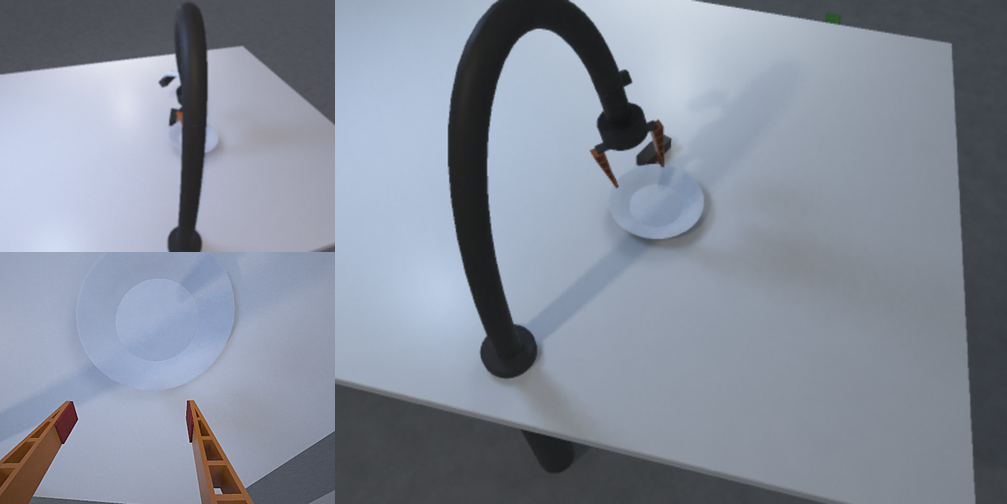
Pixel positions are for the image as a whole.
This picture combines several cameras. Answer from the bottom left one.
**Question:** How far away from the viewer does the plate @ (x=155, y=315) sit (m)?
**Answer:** 0.23m.

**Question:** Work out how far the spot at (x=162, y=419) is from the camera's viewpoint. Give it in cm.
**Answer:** 35cm.

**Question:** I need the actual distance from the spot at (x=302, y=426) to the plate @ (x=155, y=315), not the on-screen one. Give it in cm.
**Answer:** 47cm.

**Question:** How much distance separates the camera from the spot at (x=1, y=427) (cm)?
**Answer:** 29cm.

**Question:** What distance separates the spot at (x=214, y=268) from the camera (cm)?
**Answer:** 20cm.

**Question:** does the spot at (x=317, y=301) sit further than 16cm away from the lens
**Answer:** Yes.

